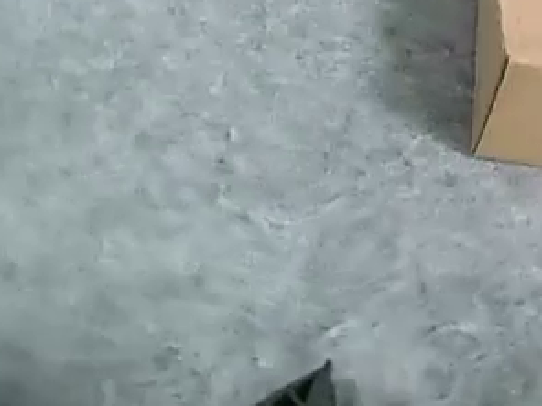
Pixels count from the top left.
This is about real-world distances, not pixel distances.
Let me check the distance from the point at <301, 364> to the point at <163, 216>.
roughly 0.065 meters
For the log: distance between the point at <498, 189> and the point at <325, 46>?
roughly 0.085 meters
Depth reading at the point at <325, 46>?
roughly 0.311 meters
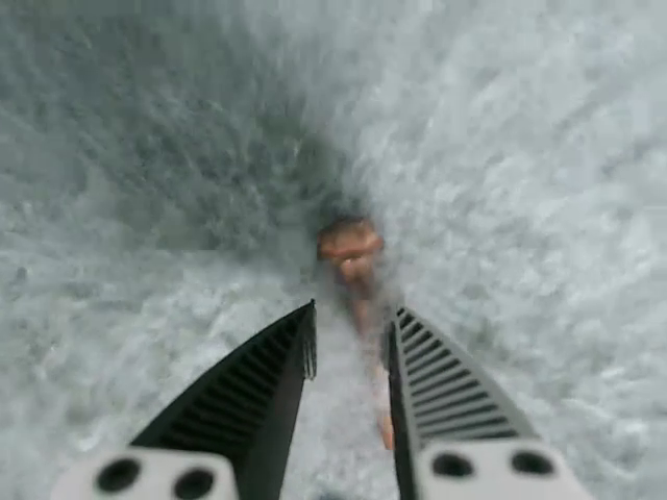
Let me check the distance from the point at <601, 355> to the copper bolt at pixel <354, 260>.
roughly 0.094 meters
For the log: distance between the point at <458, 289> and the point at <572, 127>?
roughly 0.065 meters
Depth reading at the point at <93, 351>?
roughly 0.137 meters
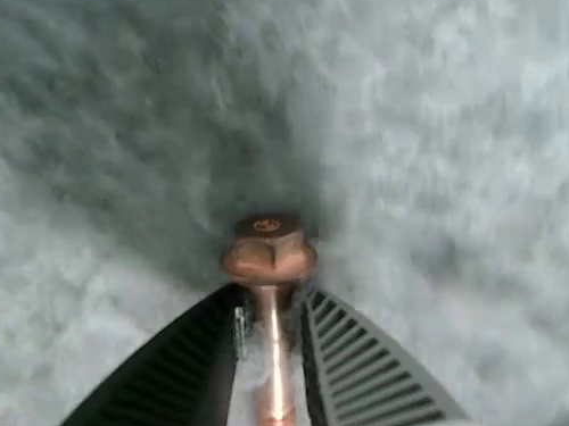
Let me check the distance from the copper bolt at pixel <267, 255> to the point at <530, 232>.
roughly 0.057 meters
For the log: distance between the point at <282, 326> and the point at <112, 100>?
roughly 0.060 meters
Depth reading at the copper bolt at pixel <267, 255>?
roughly 0.105 meters
